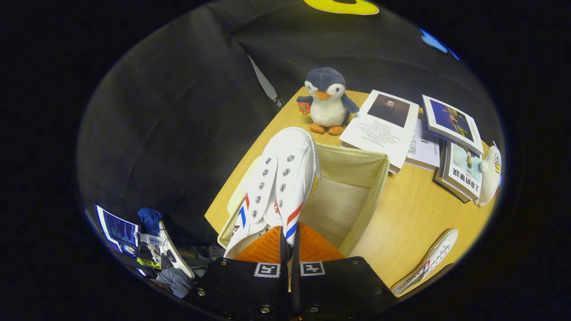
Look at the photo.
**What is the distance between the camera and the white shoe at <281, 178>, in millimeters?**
140

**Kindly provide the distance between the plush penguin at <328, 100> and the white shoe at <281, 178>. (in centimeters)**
28.9

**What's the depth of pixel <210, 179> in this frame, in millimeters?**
843

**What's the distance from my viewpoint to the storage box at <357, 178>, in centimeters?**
29.1

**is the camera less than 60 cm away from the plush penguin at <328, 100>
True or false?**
True.

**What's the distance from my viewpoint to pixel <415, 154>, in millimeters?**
275

